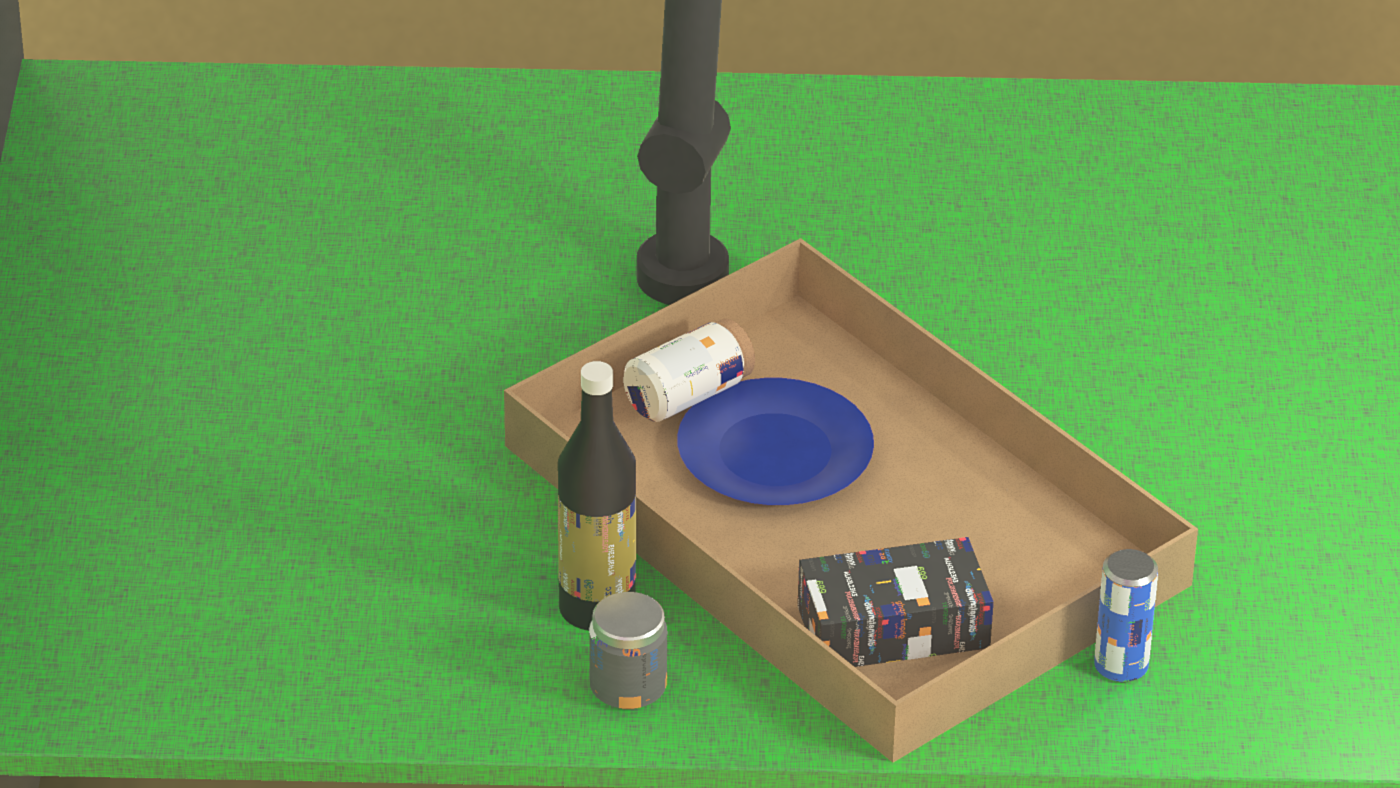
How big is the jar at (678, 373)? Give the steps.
Physical span: about 14.1 cm
Opposite edges: (628, 398), (749, 339)
Span in pixels = sqrt((749 - 628)^2 + (398 - 339)^2) = 135 px
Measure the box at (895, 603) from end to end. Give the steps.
Physical span: about 18.6 cm
Opposite edges: (801, 616), (989, 591)
Span in pixels = sqrt((989 - 801)^2 + (616 - 591)^2) = 190 px
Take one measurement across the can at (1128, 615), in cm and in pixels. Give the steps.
Physical span: about 5.1 cm
Opposite edges: (1099, 613), (1152, 618)
Span in pixels = sqrt((1152 - 1099)^2 + (618 - 613)^2) = 53 px
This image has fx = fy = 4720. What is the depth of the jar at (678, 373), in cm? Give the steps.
Depth = focal length * physical span / span in pixels = 4720 * 14.1 / 135 = 493.0 cm
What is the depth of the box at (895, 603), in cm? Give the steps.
Depth = focal length * physical span / span in pixels = 4720 * 18.6 / 190 = 462.1 cm
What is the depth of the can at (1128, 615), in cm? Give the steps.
Depth = focal length * physical span / span in pixels = 4720 * 5.1 / 53 = 454.2 cm
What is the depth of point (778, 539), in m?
4.755
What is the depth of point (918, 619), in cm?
458.9
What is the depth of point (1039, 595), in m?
4.696
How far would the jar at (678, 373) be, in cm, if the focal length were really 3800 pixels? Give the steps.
Depth = focal length * physical span / span in pixels = 3800 * 14.1 / 135 = 396.9 cm
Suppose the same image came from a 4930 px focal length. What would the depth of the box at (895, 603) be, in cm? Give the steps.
Depth = focal length * physical span / span in pixels = 4930 * 18.6 / 190 = 482.6 cm
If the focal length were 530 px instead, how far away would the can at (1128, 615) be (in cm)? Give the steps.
Depth = focal length * physical span / span in pixels = 530 * 5.1 / 53 = 51.0 cm
